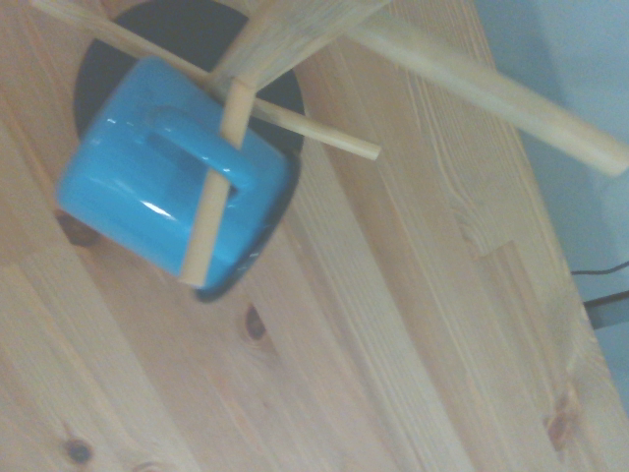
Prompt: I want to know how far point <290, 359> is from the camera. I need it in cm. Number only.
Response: 46.7

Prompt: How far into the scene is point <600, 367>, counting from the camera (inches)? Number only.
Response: 22.0

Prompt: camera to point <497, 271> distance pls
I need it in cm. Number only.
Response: 52.0

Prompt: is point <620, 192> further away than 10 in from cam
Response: Yep.

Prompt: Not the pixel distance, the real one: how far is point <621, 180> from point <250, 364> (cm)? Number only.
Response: 63.2

